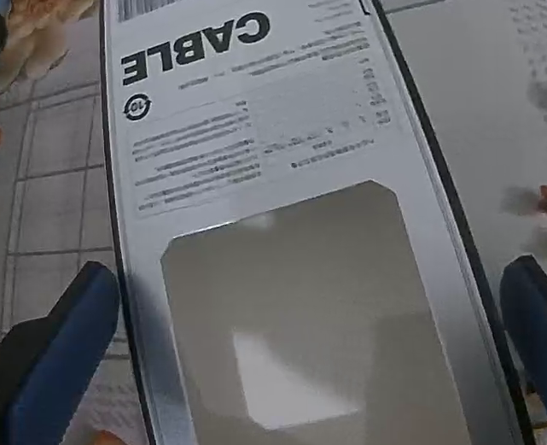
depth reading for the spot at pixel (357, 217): 115 millimetres
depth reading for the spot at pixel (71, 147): 156 millimetres
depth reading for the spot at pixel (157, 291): 125 millimetres
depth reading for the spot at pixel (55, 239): 148 millimetres
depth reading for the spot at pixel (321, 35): 131 millimetres
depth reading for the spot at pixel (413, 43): 125 millimetres
